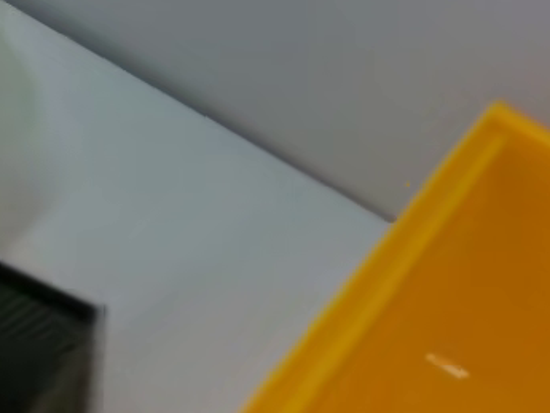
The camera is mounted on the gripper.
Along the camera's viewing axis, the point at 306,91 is 43 centimeters out.
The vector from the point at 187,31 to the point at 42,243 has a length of 12 centimeters.
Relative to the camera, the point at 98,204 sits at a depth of 41 centimeters.
